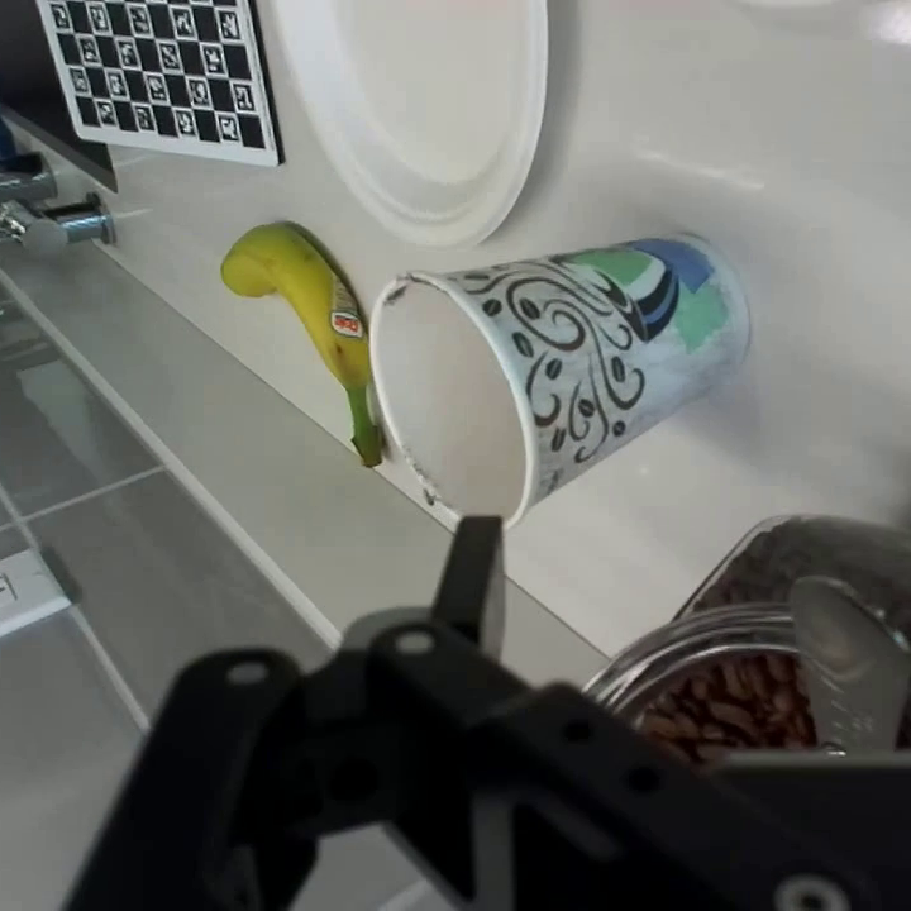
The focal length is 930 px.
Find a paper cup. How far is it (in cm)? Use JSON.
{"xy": [548, 352], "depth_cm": 26.6}
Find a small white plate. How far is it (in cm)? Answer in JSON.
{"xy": [419, 71], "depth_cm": 42.9}
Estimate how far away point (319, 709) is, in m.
0.11
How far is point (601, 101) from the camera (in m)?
0.35
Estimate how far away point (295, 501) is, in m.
0.61
